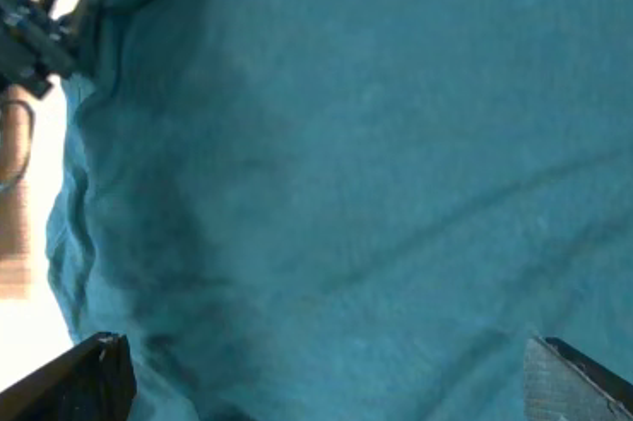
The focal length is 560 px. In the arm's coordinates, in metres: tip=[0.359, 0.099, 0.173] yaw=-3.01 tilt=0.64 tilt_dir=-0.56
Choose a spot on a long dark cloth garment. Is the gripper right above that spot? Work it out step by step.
Long dark cloth garment: at (474, 105)
Where the gripper would land: (526, 221)
Error right in the picture ~ -0.025 m
Error up in the picture ~ 0.054 m
Picture right, in the arm's axes = (cos(yaw), sin(yaw)) = (cos(-3.01), sin(-3.01)) = (-0.991, -0.131)
Picture up, in the arm's axes = (-sin(yaw), cos(yaw)) = (0.131, -0.991)
Move = error right * picture right + error up * picture up = -0.025 * (-0.991, -0.131) + 0.054 * (0.131, -0.991) = (0.032, -0.050) m
Goal = tip + move = (0.359, 0.099) + (0.032, -0.050) = (0.391, 0.049) m
Distance to move = sqrt(0.032**2 + (-0.050)**2) = 0.059 m
Lined up (within 0.02 m)? 0.059 >= 0.02, so no
